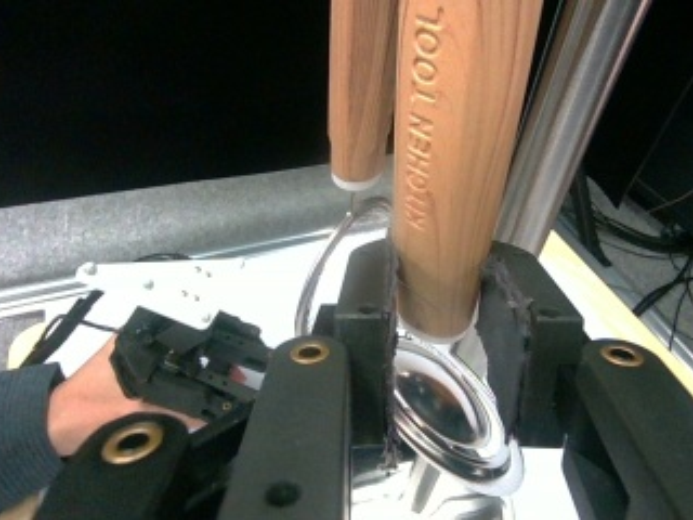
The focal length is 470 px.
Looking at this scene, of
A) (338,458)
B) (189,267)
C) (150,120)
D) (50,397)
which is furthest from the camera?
(150,120)

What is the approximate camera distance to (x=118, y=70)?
1.089 m

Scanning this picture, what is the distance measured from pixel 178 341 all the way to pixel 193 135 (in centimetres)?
107.5

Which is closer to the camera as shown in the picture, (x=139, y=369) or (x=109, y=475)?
(x=109, y=475)

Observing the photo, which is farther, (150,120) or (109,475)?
(150,120)

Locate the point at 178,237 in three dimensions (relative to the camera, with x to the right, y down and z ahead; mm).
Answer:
(-482, -66, 1415)

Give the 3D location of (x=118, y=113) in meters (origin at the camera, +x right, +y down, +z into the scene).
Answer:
(-0.536, -0.346, 1.163)

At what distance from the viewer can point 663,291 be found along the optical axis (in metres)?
1.332

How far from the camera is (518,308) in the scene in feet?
0.257

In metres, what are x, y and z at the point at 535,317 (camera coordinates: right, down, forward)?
(0.030, 0.009, 0.073)

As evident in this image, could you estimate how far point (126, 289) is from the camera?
10.34 inches

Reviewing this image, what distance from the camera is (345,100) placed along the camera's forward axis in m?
0.113

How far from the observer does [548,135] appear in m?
0.111

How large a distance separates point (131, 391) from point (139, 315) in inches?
1.83

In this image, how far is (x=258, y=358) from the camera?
342 mm

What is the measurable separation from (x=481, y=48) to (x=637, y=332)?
0.513 m

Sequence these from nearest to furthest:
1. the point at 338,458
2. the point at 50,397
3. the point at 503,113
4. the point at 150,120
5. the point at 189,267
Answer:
the point at 338,458 < the point at 503,113 < the point at 189,267 < the point at 50,397 < the point at 150,120

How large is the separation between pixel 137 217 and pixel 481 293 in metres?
1.519

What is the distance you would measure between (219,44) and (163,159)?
0.347 metres

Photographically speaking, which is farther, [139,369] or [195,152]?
[195,152]

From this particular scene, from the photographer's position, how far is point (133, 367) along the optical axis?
0.295 metres

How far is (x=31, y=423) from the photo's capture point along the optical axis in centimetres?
32.3

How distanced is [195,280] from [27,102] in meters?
1.062
